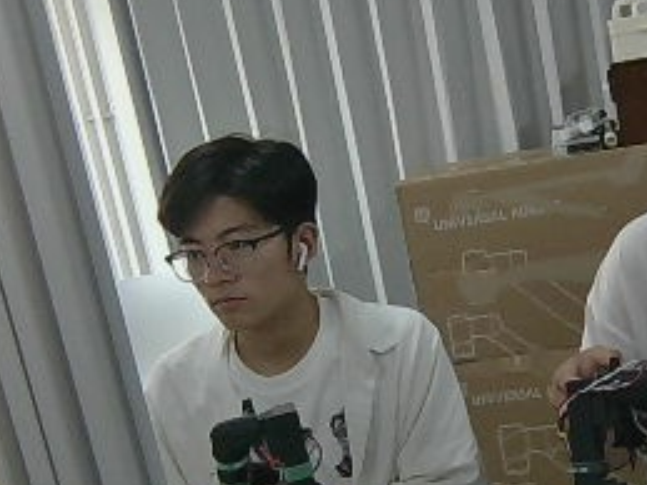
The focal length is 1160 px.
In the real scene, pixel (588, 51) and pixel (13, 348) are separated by 2.88m, point to point.
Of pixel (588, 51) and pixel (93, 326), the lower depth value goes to pixel (93, 326).
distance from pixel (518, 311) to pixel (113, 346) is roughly 2.51m
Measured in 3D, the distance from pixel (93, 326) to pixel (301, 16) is 3.01m.
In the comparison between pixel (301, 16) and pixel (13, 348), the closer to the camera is pixel (13, 348).
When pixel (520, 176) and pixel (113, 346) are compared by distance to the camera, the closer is pixel (113, 346).
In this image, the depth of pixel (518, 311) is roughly 2.91m.
